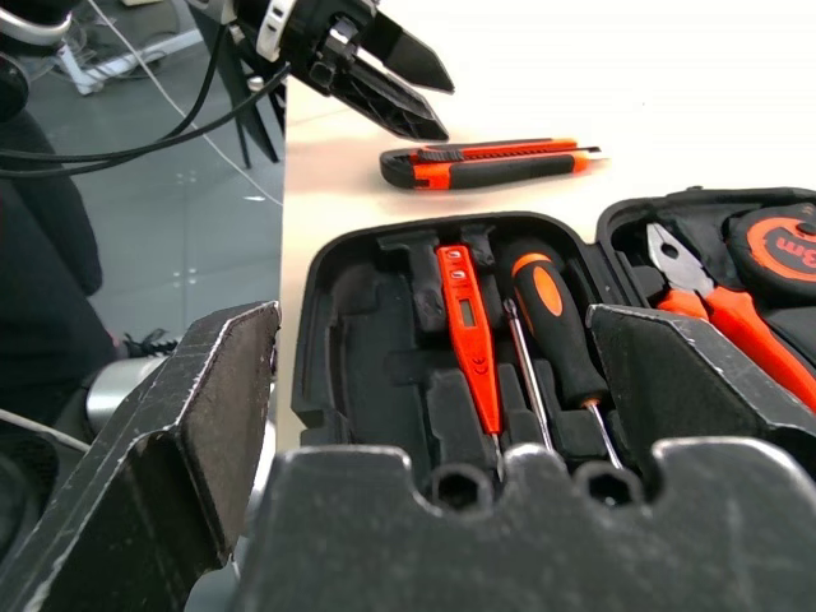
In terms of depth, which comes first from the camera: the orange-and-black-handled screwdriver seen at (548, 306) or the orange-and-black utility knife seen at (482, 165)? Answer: orange-and-black-handled screwdriver
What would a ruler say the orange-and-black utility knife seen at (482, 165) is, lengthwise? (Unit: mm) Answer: 149
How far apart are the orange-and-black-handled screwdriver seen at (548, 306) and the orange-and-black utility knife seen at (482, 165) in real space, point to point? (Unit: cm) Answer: 13
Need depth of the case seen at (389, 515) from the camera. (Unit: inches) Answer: 2
